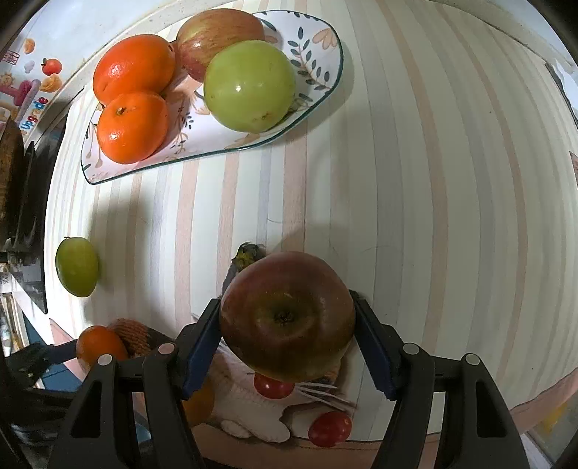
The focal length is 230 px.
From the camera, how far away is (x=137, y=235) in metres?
0.167

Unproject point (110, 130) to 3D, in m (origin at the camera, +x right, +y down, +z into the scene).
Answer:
(-0.129, -0.078, 0.115)

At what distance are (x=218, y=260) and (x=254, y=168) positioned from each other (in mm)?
67

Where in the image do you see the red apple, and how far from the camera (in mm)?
(288,316), 82 mm

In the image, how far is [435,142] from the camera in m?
0.126

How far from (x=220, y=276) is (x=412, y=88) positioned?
0.662 ft

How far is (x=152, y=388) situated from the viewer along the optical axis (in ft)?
0.148

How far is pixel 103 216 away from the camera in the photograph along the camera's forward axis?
181mm

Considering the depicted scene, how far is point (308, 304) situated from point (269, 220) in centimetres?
7.4

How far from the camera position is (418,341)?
12.0 cm

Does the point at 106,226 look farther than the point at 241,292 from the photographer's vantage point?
Yes

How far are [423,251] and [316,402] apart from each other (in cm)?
12.5

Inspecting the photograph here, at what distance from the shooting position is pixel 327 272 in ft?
0.304

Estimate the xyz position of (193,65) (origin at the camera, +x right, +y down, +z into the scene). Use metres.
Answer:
(-0.064, -0.116, 0.114)

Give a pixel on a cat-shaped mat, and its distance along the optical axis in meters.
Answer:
[252,403], 0.136 meters

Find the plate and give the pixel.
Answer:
(319,41)

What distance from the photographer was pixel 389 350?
0.066m

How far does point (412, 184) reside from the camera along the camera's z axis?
5.05 inches

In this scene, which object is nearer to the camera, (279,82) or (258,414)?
(279,82)

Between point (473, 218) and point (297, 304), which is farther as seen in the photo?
point (473, 218)

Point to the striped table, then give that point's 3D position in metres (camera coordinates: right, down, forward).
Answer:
[437, 178], at (0.098, -0.038, 0.125)
